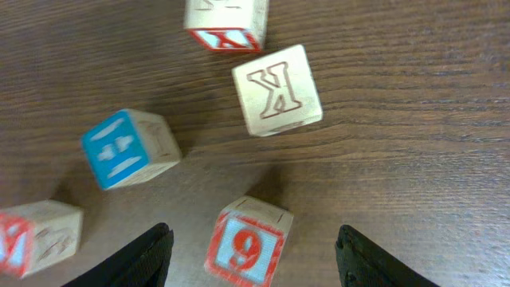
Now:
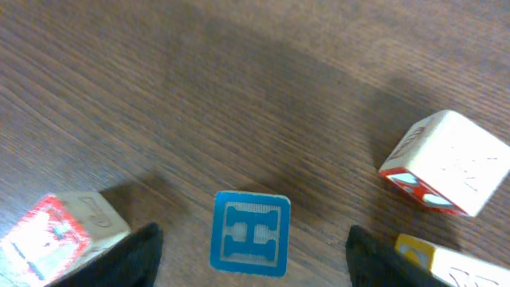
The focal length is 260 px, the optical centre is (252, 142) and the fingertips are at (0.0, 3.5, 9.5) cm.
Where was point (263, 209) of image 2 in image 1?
[114, 126]
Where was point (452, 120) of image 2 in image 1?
out of view
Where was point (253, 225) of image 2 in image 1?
[114, 141]
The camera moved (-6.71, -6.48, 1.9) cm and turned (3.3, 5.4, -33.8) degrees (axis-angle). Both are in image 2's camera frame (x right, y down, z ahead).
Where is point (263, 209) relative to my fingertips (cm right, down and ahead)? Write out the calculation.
Same point in image 1: (114, 126)
Lens distortion: small
Without the rotation = (114, 126) rotated by (-3.3, -5.4, 33.8) degrees = (114, 55)
Disparity in y = 55 - 209 = -154 px
Pixels from centre = 55 - 142 = -87 px
Depth = (focal length * move down - pixels from centre * move ahead) / disparity = (260 * (-6.48) - (-87) * 1.9) / (-154) = (-1684.8 - (-165.3)) / (-154) = -1519.5 / (-154) = 9.9 cm
Right of the camera = (x - centre x) * depth / focal length = (263 - 252) * 9.9 / 260 = 0.4 cm
Down from the camera = (y - centre y) * depth / focal length = (209 - 142) * 9.9 / 260 = 2.6 cm
From the fingertips = (right, down, depth) - fingertips = (0.4, 2.6, 9.9) - (0.0, 3.5, 9.5) = (0.4, -0.9, 0.4) cm
Between the fingers? maybe
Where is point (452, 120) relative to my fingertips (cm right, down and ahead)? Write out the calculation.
Same point in image 1: out of view, so can't triangulate
Depth by eye ≈ 10.0 cm
Right of the camera = (x - centre x) * depth / focal length = (452 - 252) * 10.0 / 260 = 7.7 cm
Down from the camera = (y - centre y) * depth / focal length = (120 - 142) * 10.0 / 260 = -0.8 cm
From the fingertips = (right, down, depth) - fingertips = (7.7, -0.8, 10.0) - (0.0, 3.5, 9.5) = (7.7, -4.3, 0.5) cm
Between the fingers? no
